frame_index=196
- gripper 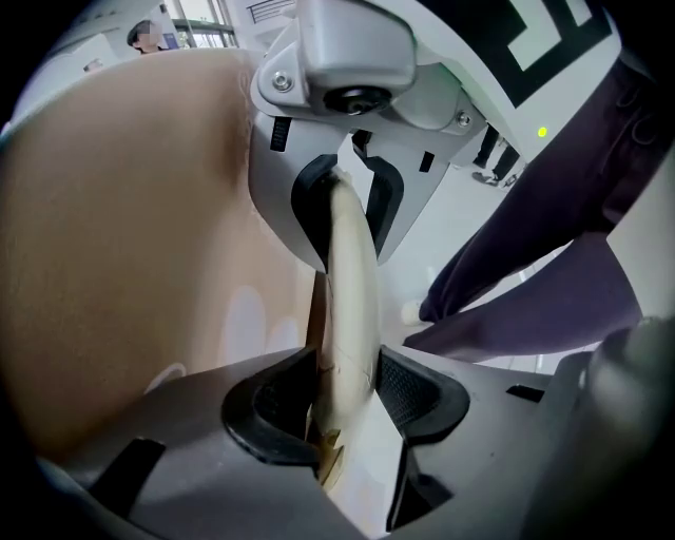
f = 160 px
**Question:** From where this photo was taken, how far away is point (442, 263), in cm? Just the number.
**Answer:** 78.3

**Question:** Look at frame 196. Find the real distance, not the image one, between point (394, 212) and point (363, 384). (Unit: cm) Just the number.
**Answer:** 9.7

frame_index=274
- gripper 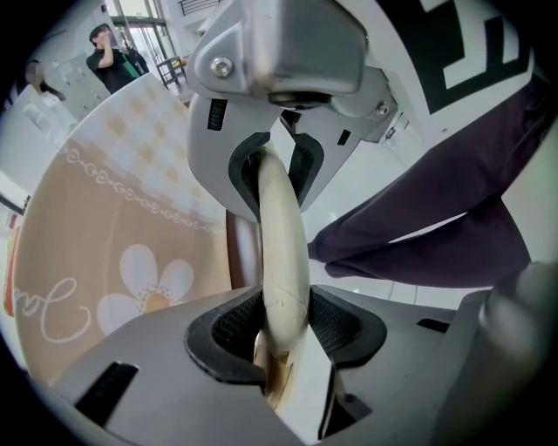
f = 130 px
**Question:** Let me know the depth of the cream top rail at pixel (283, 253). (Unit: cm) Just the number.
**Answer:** 8.0

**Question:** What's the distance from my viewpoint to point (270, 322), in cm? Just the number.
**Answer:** 7.1

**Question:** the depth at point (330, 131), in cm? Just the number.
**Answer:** 6.6

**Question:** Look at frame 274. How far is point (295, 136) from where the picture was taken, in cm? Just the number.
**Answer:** 7.0

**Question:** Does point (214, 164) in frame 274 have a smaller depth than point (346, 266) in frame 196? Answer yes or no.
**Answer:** Yes

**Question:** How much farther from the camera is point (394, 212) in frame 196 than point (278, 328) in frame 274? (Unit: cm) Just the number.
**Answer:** 2.3

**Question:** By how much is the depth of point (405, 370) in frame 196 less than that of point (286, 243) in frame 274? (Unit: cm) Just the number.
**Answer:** 2.1

